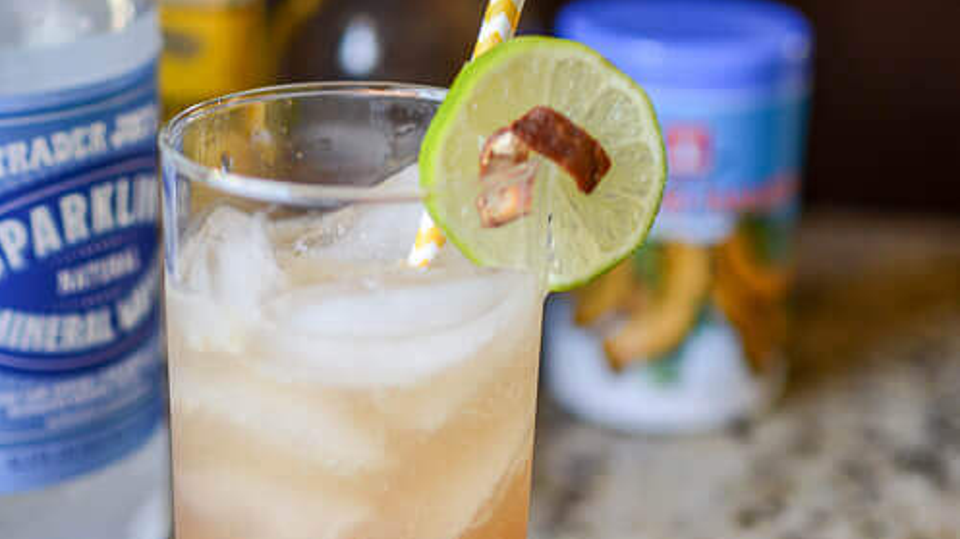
Q1. What's the camera's distance to the blue container? Answer in a sentence.
A1. From the viewpoint of this photo, the blue container is 0.733 m away.

Q2. What's the camera's distance to the lime slice garnish? Answer in a sentence.
A2. From the viewpoint of this photo, the lime slice garnish is 0.531 m away.

Q3. What's the camera's distance to the tall drinking glass? Answer in a sentence.
A3. From the viewpoint of this photo, the tall drinking glass is 0.527 m away.

Q4. What gripper opening do I need for the lime slice garnish? Answer in a sentence.
A4. In reality, the lime slice garnish is 0.047 m wide.

Q5. Give an estimate of the distance between the lime slice garnish at (x=557, y=203) and the blue container at (x=704, y=223). Answer in a sentence.
A5. Between the lime slice garnish at (x=557, y=203) and the blue container at (x=704, y=223), the distance is 0.210 m.

